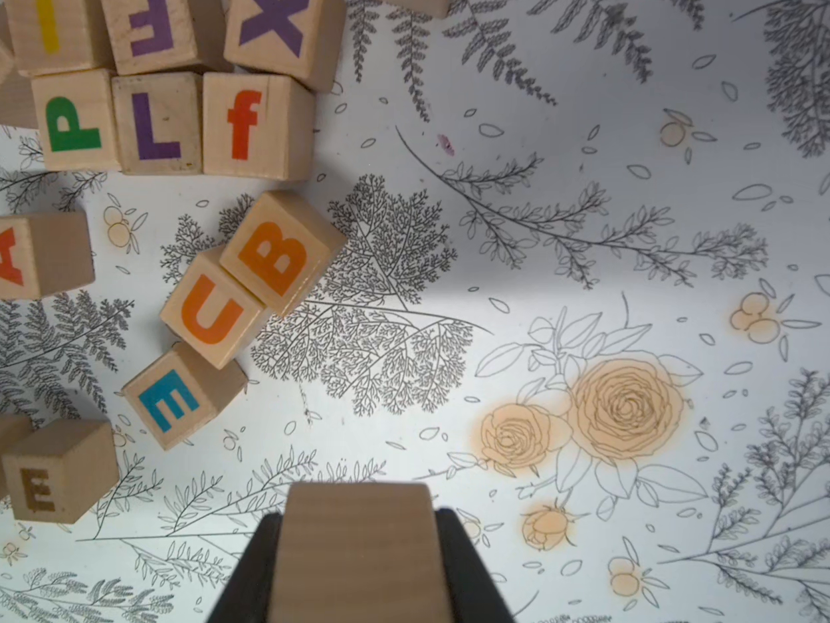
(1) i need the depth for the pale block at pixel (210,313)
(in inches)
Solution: Estimated at 6.2 inches.
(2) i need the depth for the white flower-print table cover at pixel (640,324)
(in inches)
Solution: Estimated at 6.4 inches.
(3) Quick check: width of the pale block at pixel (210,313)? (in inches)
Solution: Best guess: 1.2 inches.
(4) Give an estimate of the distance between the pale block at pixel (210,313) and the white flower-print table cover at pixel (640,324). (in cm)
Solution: Looks like 15.5 centimetres.
